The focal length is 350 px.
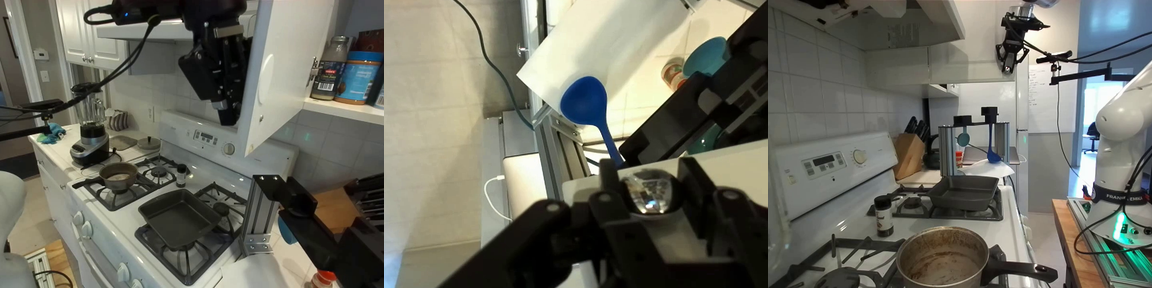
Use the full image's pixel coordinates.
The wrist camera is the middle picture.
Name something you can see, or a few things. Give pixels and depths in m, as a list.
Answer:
- round metal knob [653, 194]: 0.152 m

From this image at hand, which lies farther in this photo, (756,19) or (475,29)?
(475,29)

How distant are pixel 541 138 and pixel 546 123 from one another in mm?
34

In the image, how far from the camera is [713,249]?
12.2cm

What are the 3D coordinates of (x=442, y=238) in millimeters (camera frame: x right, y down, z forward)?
(-795, 564, 2148)

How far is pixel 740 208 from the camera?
0.12 metres

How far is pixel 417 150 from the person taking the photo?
176.2cm

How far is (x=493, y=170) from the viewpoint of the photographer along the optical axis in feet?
4.47

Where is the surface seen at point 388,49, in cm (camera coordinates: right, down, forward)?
(-76.5, -38.8, 146.5)

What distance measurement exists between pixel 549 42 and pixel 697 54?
0.25 metres

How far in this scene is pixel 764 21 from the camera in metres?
0.38

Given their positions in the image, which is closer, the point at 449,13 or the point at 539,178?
the point at 539,178

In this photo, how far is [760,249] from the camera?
3.54 inches

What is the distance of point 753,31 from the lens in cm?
38.2

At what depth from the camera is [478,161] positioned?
6.096ft

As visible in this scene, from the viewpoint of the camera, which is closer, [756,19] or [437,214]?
[756,19]

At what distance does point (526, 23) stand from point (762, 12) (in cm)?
43.7

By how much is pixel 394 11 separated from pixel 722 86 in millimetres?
1401
